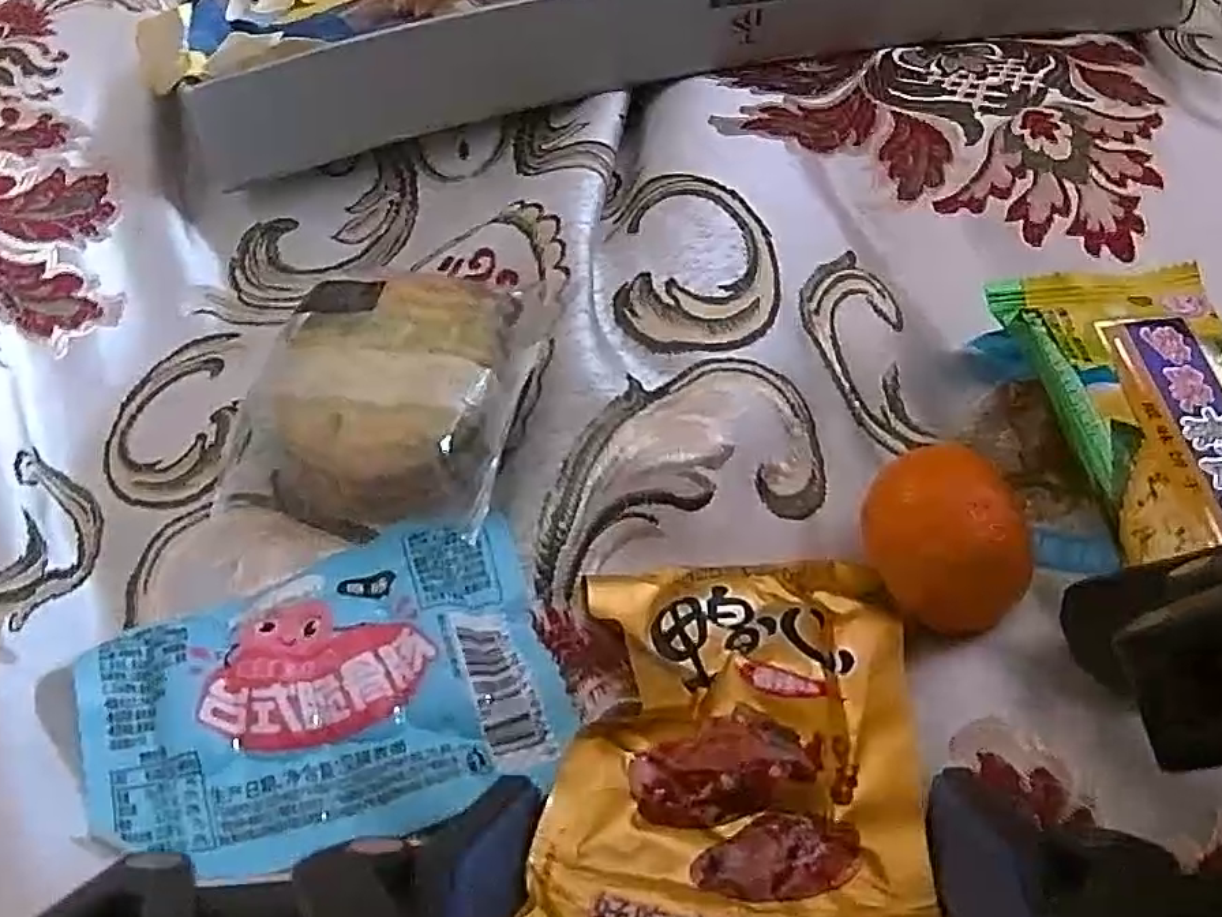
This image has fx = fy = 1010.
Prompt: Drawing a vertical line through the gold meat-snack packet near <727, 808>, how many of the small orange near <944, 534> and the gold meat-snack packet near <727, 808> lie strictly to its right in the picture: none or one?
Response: one

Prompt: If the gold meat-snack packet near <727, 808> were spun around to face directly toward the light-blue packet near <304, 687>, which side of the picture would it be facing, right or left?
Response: left

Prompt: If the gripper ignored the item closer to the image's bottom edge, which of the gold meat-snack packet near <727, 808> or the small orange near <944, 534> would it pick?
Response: the small orange

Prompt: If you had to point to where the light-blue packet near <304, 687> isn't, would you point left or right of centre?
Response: right

